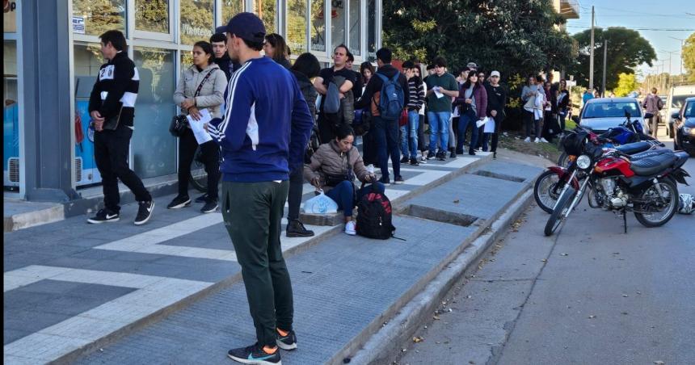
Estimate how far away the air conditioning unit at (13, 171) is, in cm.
882.0
